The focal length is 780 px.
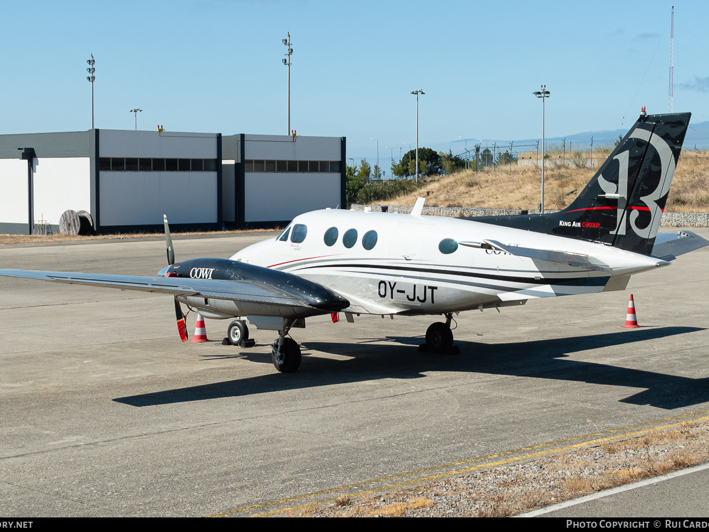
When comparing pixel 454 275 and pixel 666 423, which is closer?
pixel 666 423

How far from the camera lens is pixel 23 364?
577 inches

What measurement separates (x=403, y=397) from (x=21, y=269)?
27657 millimetres

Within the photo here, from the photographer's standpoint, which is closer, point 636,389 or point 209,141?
point 636,389

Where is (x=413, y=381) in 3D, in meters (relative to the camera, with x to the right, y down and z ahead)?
(1.02, 1.99, 13.45)

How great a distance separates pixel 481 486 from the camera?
783cm

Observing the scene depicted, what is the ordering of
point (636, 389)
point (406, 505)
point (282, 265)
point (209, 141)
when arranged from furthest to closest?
point (209, 141)
point (282, 265)
point (636, 389)
point (406, 505)

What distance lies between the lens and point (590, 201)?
14.1 m

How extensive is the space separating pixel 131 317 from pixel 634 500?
633 inches

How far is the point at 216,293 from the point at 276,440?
4149 mm

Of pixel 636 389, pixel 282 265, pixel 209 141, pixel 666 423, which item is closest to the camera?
pixel 666 423

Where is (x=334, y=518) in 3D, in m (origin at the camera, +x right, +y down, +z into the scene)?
(-0.18, 2.25, 6.96)

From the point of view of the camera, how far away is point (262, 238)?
2142 inches

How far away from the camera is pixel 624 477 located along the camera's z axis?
26.3 feet

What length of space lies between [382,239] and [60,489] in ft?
26.3

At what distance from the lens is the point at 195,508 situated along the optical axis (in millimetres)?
7455

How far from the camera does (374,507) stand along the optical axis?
7195 millimetres

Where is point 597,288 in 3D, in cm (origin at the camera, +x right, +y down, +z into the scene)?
(387, 36, 1249)

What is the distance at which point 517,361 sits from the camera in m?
15.2

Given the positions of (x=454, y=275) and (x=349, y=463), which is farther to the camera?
(x=454, y=275)

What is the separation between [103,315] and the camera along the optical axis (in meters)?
21.3

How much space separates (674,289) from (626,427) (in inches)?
688

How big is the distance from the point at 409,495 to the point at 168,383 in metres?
6.74
